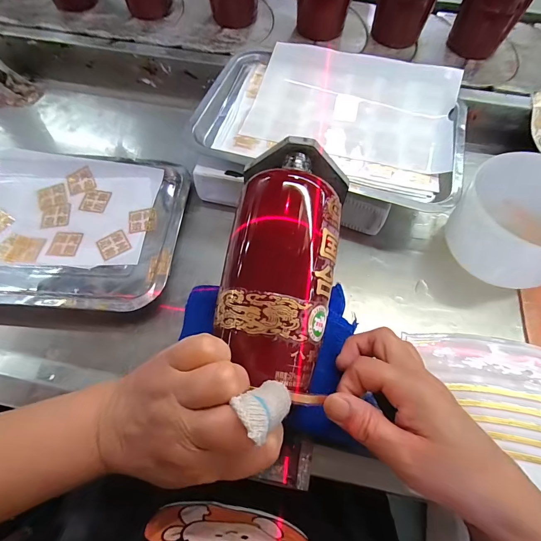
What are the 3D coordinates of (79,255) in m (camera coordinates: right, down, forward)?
(-0.214, -0.016, 0.364)

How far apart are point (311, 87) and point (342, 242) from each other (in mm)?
213

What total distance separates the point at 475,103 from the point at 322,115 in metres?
0.230

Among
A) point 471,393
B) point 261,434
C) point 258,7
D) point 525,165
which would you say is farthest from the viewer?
point 258,7

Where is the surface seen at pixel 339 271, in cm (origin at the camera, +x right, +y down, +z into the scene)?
(7.7, 0.2, 35.9)

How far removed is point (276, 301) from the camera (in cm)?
21.1

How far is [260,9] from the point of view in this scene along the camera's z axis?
1.776ft

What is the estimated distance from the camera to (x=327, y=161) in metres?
0.282

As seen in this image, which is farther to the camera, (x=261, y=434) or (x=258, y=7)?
(x=258, y=7)

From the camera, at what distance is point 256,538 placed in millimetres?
222

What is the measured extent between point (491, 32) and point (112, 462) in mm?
675

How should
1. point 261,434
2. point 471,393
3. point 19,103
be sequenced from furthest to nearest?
point 19,103 > point 471,393 > point 261,434

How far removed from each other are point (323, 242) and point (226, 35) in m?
0.462

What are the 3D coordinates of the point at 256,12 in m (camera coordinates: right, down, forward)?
(-0.022, -0.414, 0.523)

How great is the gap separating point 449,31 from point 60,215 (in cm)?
62.3

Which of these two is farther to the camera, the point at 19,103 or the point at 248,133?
the point at 19,103

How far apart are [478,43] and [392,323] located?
1.489 ft

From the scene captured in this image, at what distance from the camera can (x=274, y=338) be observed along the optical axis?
0.685ft

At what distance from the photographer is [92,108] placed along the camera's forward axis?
1.562 ft

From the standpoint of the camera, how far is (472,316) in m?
0.343

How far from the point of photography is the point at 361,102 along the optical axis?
41.6 centimetres

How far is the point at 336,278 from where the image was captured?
1.165ft

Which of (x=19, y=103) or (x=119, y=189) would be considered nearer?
(x=119, y=189)
